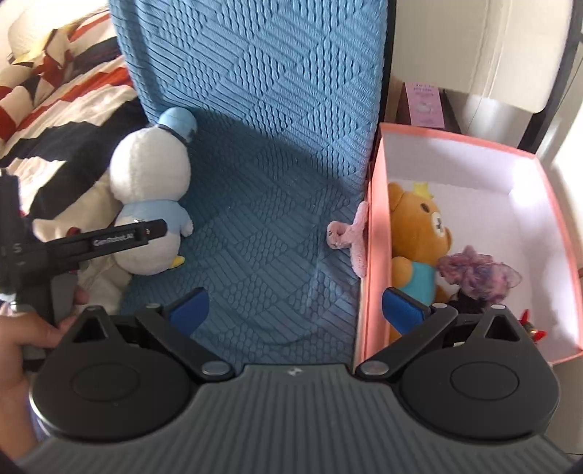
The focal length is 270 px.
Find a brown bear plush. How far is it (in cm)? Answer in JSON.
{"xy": [419, 236], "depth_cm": 28.4}
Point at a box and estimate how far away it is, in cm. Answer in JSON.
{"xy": [492, 191], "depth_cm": 40.3}
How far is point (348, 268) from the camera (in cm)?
36.5
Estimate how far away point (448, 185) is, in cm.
41.9
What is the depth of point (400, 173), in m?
0.420
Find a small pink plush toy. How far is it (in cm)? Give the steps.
Position in the image: (341, 234)
Endpoints: (326, 238), (363, 239)
Size in pixels = sqrt((363 - 326)^2 + (239 - 238)^2) = 37 px
Actual size: about 5.1 cm
Depth = focal length * actual size / size in pixels = 270 * 5.1 / 37 = 37.2 cm
